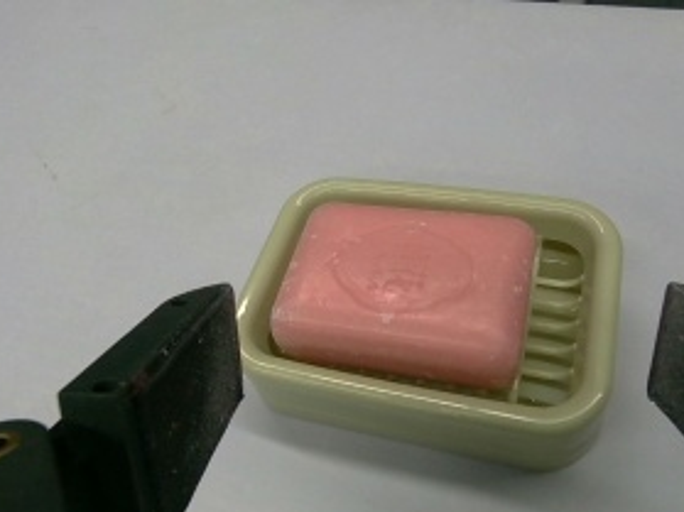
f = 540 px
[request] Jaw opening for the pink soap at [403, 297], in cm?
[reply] 7.4
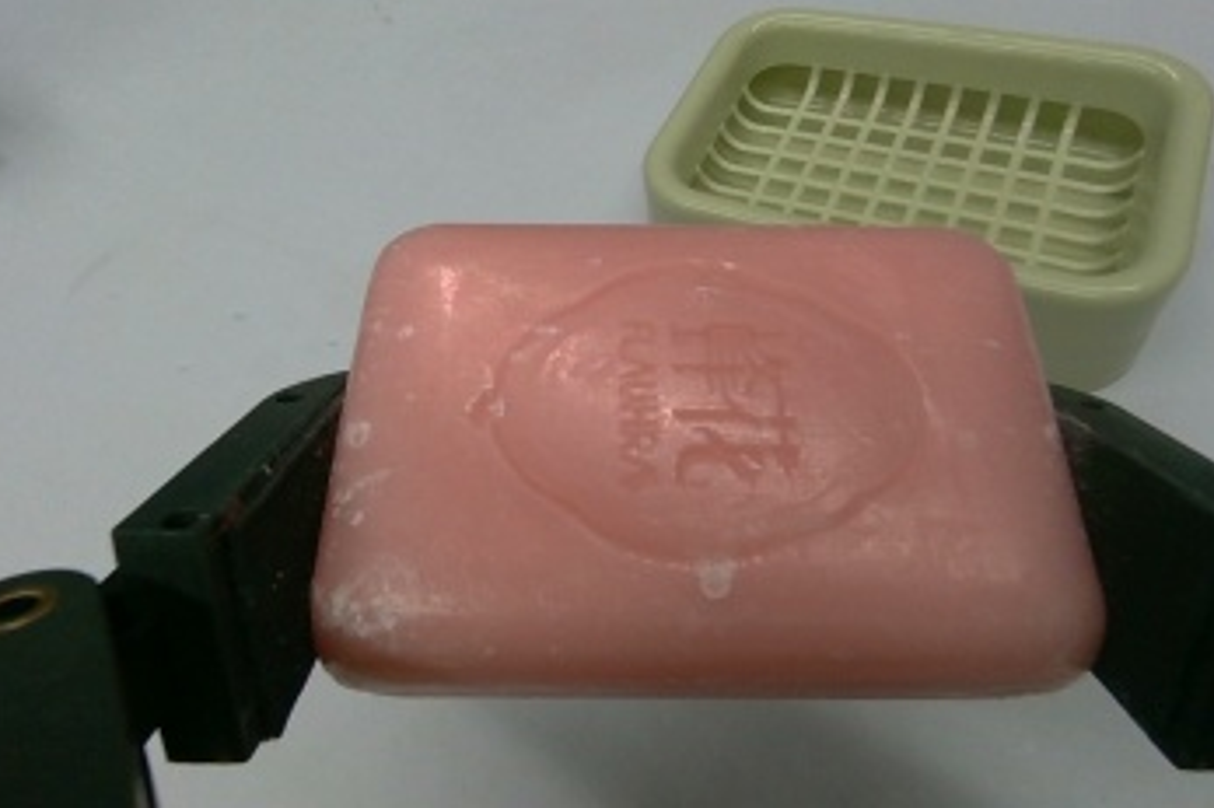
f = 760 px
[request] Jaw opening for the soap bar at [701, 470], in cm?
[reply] 4.9
